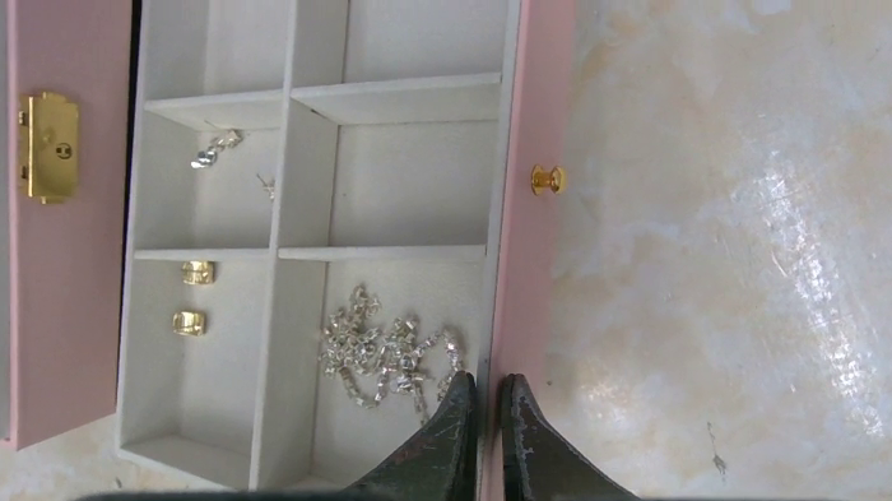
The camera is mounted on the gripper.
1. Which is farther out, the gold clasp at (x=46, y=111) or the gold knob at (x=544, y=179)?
gold clasp
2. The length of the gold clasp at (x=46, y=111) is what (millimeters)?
37
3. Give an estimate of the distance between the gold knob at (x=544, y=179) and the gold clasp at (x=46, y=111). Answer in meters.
0.17
